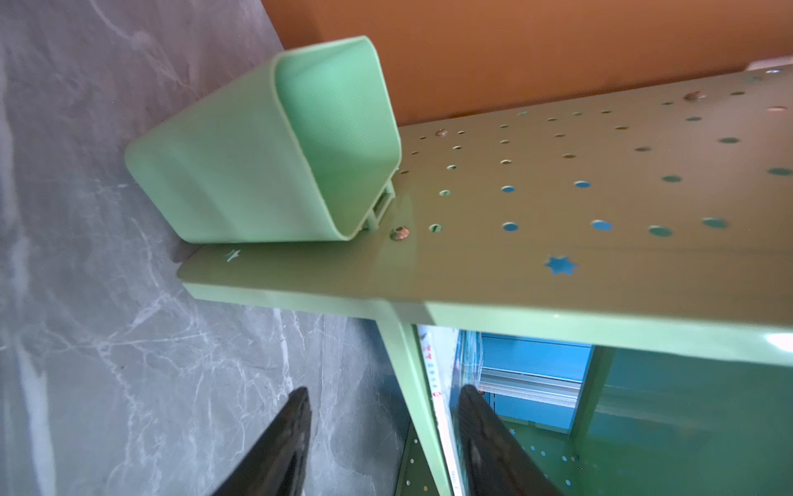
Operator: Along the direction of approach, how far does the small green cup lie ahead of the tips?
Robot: approx. 1.2 in
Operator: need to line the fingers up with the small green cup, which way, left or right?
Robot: left
